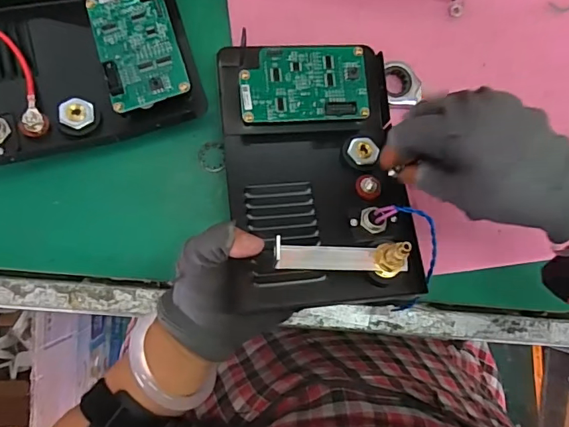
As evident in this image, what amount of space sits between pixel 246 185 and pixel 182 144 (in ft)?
0.222

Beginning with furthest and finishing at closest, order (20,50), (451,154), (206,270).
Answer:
1. (20,50)
2. (206,270)
3. (451,154)

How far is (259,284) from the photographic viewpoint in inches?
12.42

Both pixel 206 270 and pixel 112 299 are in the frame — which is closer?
pixel 206 270

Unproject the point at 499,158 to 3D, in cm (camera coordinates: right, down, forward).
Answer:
(11.5, -2.9, 25.3)

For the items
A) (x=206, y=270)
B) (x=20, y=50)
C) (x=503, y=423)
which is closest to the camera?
(x=206, y=270)

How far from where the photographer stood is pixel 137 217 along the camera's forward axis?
1.218 feet

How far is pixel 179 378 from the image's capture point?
1.060ft

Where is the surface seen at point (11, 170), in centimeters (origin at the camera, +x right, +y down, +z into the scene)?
(-18.8, -2.9, 32.6)

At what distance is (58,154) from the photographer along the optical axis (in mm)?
334

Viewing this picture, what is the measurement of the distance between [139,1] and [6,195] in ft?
0.555

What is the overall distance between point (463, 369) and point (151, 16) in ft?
1.286

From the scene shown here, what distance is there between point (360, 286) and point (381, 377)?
2.80 inches

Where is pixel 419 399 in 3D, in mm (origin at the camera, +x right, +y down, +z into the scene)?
(94, 130, 331)

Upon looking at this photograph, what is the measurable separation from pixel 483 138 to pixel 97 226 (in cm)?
28.0

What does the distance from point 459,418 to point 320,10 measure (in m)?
0.329

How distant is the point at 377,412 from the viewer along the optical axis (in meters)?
0.312

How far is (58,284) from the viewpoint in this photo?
35.8 cm

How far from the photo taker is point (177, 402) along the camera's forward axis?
320 millimetres

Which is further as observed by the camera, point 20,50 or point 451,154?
point 20,50

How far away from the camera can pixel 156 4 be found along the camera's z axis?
34.7 centimetres

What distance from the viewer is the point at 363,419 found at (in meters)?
0.310

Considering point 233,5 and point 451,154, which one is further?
point 233,5
